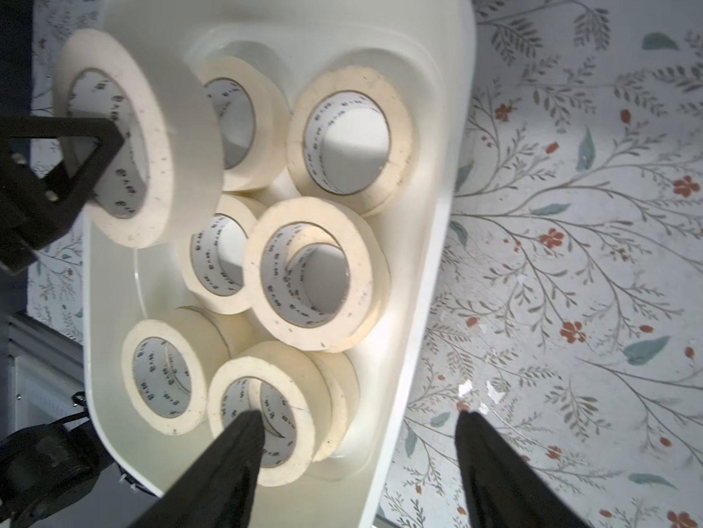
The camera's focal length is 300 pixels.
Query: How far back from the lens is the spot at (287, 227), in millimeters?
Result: Around 242 mm
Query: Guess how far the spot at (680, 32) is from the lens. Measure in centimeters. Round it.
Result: Around 20 cm
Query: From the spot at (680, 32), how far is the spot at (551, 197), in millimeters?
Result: Around 129 mm
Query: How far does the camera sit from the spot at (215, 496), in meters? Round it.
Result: Around 0.07 m
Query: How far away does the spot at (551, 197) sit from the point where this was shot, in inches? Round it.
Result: Around 9 in
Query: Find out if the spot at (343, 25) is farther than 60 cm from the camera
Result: No
